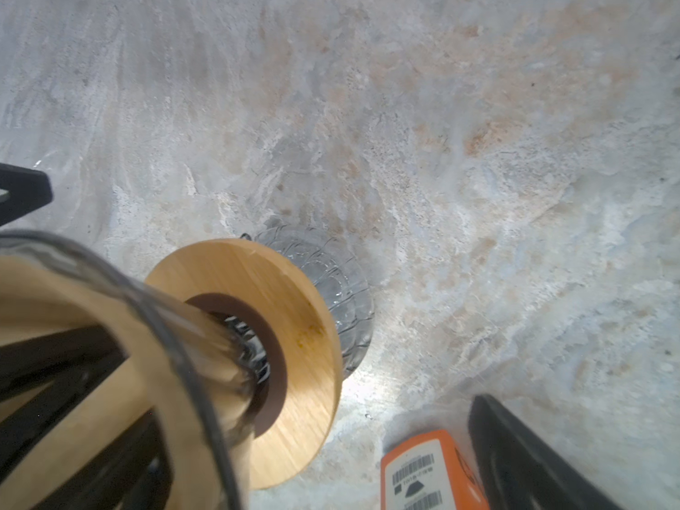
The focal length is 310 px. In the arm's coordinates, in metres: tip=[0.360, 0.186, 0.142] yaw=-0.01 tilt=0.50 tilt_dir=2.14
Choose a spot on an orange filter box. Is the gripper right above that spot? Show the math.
Orange filter box: at (424, 474)
Where the gripper would land: (340, 377)
Gap right in the image ≈ 0.033 m
Gap up in the image ≈ -0.086 m
Image right, in the arm's axes = (cos(yaw), sin(yaw)) = (cos(-0.01), sin(-0.01)) = (1.000, -0.010)
Image up, in the arm's axes = (-sin(yaw), cos(yaw)) = (0.010, 1.000)
Move = gap right × image right + gap up × image up = 0.033 × (1.000, -0.010) + (-0.086) × (0.010, 1.000) = (0.032, -0.086) m
New position = tip + move = (0.360, 0.186) + (0.032, -0.086) = (0.392, 0.100) m
Length of the move = √(0.032² + (-0.086)²) = 0.092 m
Lined up (within 0.02 m)? 0.092 ≥ 0.02, so no
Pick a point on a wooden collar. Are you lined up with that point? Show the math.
Wooden collar: at (291, 304)
Where the gripper would land: (340, 377)
Gap right in the image ≈ -0.018 m
Gap up in the image ≈ 0.025 m
Image right, in the arm's axes = (cos(yaw), sin(yaw)) = (cos(-0.01), sin(-0.01)) = (1.000, -0.010)
Image up, in the arm's axes = (-sin(yaw), cos(yaw)) = (0.010, 1.000)
Move = gap right × image right + gap up × image up = -0.018 × (1.000, -0.010) + 0.025 × (0.010, 1.000) = (-0.018, 0.025) m
New position = tip + move = (0.360, 0.186) + (-0.018, 0.025) = (0.342, 0.211) m
Length of the move = √((-0.018)² + 0.025²) = 0.031 m
Lined up (within 0.02 m)? 0.031 ≥ 0.02, so no
